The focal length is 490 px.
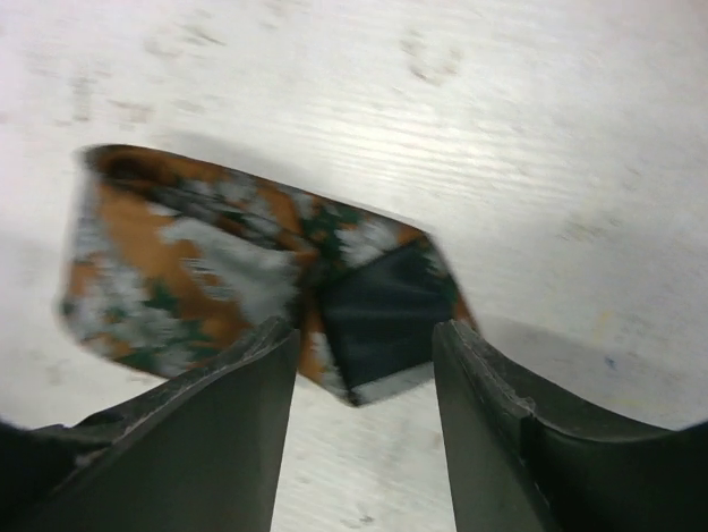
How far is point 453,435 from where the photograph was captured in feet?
0.381

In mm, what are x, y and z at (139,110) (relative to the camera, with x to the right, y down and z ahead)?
(-103, -75, 241)

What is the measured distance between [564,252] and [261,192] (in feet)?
0.401

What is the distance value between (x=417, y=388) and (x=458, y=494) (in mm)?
94

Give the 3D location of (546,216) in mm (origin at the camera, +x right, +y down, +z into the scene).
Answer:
(72, -19, 181)

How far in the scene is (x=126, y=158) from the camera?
19.0cm

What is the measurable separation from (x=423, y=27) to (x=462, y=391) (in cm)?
14.8

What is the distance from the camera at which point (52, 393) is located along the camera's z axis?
0.279 meters

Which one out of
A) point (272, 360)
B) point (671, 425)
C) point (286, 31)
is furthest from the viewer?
point (286, 31)

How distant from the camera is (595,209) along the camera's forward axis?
175 millimetres

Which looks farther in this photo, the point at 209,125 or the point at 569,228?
the point at 209,125

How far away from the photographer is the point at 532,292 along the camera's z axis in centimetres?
18.5

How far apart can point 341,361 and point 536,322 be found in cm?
8.0

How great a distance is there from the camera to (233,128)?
224 millimetres

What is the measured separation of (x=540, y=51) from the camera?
0.580 ft

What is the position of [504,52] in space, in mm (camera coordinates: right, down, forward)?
(56, -80, 181)

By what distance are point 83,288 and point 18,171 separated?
13.4 cm

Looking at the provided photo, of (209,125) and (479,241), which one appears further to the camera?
(209,125)

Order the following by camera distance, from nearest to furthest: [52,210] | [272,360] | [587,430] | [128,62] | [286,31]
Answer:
[587,430] < [272,360] < [286,31] < [128,62] < [52,210]

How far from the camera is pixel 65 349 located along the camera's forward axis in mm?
272

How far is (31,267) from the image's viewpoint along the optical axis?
276mm

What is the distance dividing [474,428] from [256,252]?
0.106 metres

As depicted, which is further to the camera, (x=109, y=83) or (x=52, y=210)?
(x=52, y=210)
